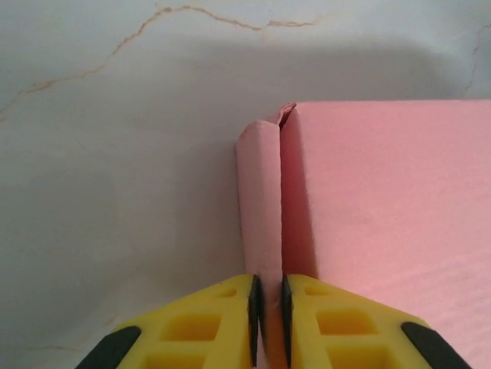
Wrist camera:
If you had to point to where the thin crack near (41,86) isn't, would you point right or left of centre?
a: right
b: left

a

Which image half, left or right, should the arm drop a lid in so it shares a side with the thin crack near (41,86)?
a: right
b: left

b

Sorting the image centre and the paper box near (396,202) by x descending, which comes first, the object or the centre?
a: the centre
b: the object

b

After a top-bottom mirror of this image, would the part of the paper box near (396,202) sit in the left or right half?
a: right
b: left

a

